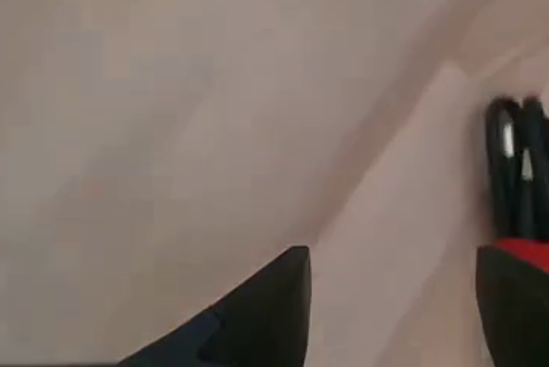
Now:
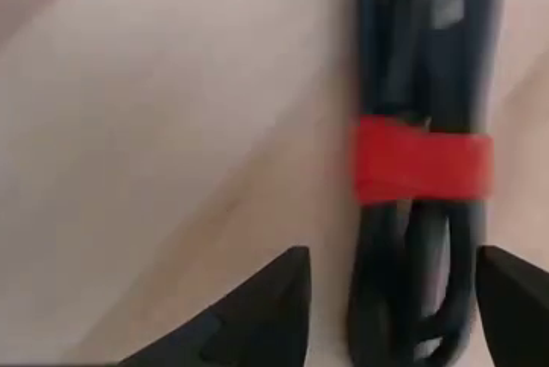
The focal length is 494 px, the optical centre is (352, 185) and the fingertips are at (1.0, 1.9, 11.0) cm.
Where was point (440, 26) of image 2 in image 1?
[527, 180]
